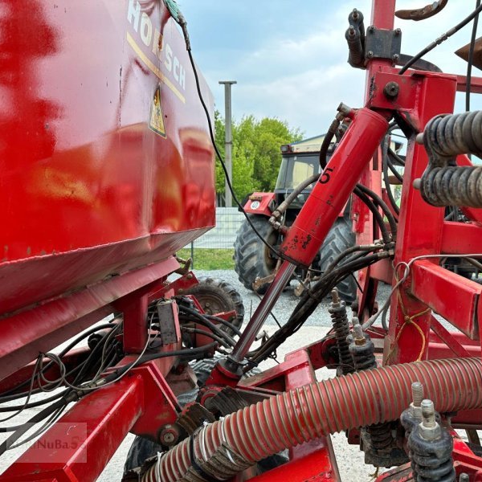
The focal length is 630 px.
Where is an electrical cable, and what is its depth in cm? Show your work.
Position in the image: (219, 155)
Opposite edges: (179, 23), (280, 258)
Apparent span = sqrt((280 - 179)^2 + (258 - 23)^2) = 256 px
Physical span: about 96.7 cm
Distance from the camera = focal length * physical span / apparent span = 630 * 96.7 / 256 = 238.0 cm
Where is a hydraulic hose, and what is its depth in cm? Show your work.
Position in the image: (296, 194)
Opposite edges: (273, 214), (320, 172)
Apparent span = sqrt((320 - 273)^2 + (214 - 172)^2) = 63 px
Physical span: about 21.7 cm
Distance from the camera = focal length * physical span / apparent span = 630 * 21.7 / 63 = 217.0 cm
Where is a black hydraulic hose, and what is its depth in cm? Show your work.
Position in the image: (312, 303)
Opposite edges: (250, 361), (385, 251)
Apparent span = sqrt((385 - 250)^2 + (361 - 251)^2) = 174 px
Physical span: about 58.7 cm
Distance from the camera = focal length * physical span / apparent span = 630 * 58.7 / 174 = 212.5 cm
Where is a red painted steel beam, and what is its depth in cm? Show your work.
Position in the image: (418, 224)
Opposite edges: (403, 361), (432, 75)
Apparent span = sqrt((432 - 403)^2 + (361 - 75)^2) = 287 px
Physical span: about 86.6 cm
Distance from the camera = focal length * physical span / apparent span = 630 * 86.6 / 287 = 190.1 cm
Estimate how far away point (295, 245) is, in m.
1.97
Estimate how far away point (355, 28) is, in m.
1.91
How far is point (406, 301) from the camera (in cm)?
186.3
